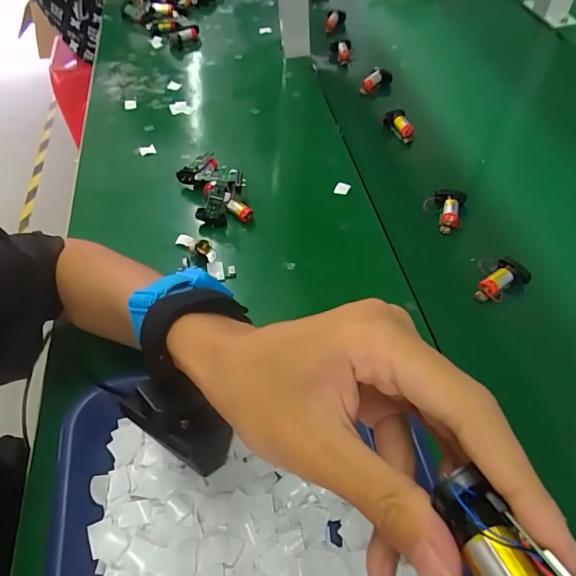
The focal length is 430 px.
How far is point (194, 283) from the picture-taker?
0.251 m

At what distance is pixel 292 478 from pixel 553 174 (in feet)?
2.759

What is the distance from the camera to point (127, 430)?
1.079 ft

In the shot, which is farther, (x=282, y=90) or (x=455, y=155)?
(x=455, y=155)

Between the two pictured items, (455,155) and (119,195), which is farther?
(455,155)

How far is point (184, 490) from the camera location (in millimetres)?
303

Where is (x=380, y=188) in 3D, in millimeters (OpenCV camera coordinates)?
(212, -229, 980)

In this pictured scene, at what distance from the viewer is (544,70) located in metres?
0.728

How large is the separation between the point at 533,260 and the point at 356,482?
1004mm

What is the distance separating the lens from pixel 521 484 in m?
0.117

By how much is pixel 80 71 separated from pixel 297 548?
4.513 ft

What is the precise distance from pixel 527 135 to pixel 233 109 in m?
0.577

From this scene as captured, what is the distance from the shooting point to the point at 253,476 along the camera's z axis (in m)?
0.311

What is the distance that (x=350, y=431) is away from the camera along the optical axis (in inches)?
5.98

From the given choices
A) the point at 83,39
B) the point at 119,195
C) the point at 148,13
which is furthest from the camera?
the point at 83,39

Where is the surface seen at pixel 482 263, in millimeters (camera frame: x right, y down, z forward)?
(195, -24, 429)

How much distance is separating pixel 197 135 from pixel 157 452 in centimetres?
41.7

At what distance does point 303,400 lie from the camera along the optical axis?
0.154 m

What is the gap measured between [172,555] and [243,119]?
0.511m

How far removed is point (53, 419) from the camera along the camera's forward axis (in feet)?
1.109

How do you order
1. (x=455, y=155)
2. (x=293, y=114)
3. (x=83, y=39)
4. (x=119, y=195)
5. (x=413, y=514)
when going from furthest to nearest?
(x=83, y=39)
(x=455, y=155)
(x=293, y=114)
(x=119, y=195)
(x=413, y=514)

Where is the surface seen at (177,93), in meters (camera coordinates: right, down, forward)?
(-0.165, -0.290, 0.633)

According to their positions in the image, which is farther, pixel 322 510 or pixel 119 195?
pixel 119 195
